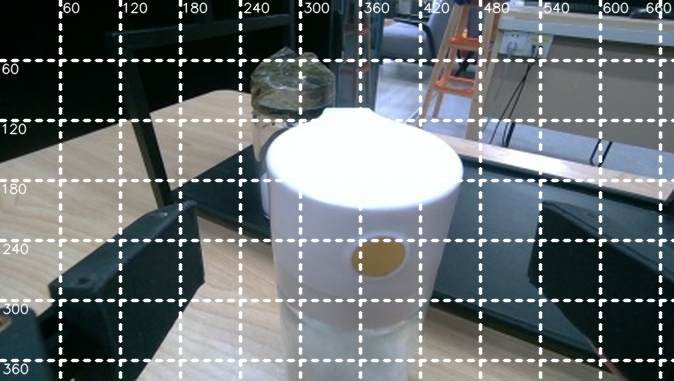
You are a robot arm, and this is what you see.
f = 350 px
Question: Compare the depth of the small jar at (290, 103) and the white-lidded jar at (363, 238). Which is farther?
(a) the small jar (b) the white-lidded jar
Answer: a

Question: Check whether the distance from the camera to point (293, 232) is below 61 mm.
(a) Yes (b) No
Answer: b

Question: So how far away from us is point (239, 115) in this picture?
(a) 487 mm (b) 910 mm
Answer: a

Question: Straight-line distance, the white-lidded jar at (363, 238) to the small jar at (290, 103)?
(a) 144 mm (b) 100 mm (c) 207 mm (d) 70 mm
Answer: a

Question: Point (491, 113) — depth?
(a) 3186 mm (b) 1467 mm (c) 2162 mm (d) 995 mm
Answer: b

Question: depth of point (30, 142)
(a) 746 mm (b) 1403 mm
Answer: a

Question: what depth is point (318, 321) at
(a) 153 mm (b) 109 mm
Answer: b

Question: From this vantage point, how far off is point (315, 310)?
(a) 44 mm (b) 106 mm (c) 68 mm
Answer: b

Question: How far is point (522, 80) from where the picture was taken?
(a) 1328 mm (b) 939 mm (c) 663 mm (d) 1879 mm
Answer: a

